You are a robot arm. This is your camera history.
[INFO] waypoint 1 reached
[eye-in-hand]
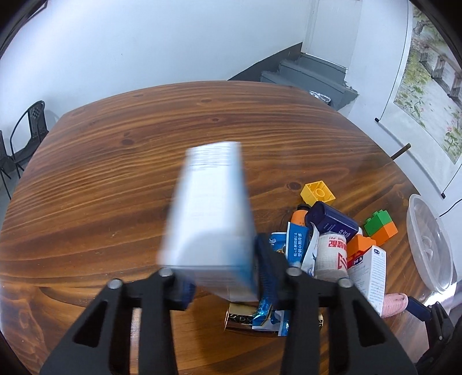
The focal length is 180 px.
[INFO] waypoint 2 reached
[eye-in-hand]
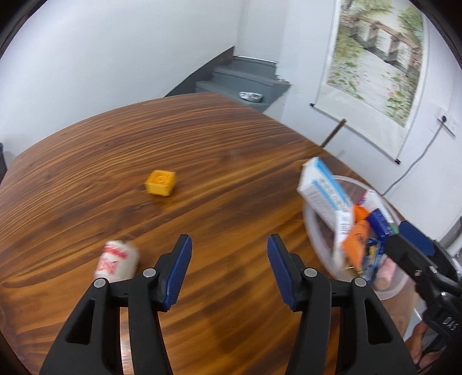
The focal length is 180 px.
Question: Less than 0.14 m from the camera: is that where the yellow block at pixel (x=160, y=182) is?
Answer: Nope.

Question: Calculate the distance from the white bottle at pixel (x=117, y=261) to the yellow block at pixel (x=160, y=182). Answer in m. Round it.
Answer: 0.13 m.

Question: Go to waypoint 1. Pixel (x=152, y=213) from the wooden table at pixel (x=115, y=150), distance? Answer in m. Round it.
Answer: 0.16 m.

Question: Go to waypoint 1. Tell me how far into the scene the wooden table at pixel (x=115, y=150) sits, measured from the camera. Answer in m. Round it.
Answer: 0.26 m.

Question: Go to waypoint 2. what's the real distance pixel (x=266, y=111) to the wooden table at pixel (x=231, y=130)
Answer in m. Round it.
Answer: 1.09 m.

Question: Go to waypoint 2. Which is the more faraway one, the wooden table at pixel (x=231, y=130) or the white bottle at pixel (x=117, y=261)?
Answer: The wooden table.

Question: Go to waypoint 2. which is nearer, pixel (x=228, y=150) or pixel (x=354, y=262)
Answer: Pixel (x=354, y=262).

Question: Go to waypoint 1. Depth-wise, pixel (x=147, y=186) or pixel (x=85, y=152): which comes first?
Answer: Pixel (x=147, y=186).

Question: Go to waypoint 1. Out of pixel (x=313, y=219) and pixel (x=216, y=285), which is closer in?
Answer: Pixel (x=216, y=285).

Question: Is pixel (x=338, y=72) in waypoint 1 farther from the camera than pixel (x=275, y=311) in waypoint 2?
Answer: Yep.

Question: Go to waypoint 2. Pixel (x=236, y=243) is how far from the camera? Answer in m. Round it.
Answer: 0.20 m.

